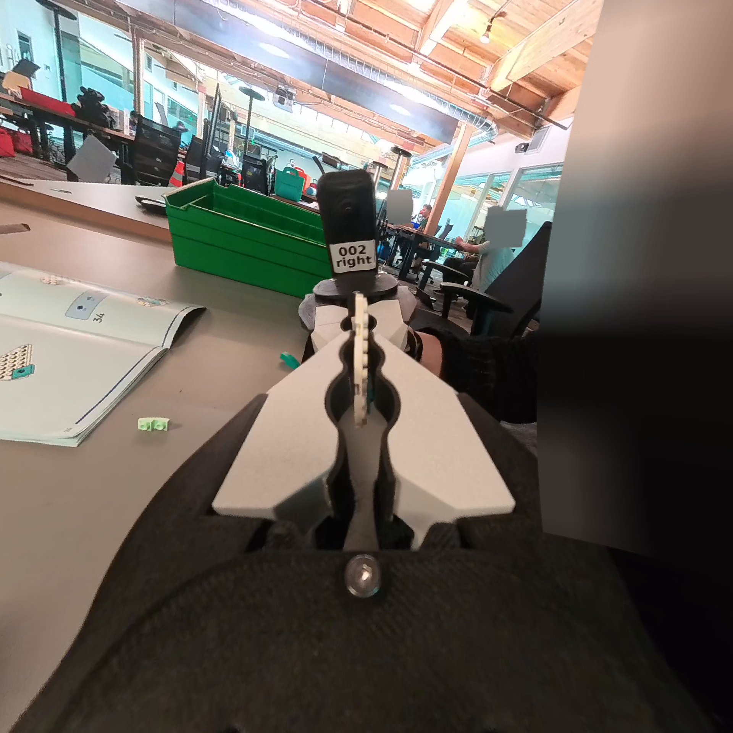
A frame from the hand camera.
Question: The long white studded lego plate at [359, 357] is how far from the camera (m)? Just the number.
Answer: 0.123

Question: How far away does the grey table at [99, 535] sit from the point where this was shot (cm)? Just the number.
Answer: 14.3

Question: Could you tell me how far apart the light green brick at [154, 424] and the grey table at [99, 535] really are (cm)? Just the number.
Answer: 7.4

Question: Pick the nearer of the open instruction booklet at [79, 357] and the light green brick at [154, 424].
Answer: light green brick

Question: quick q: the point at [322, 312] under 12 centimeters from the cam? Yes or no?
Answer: No.

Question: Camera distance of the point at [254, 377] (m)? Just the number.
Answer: 0.291

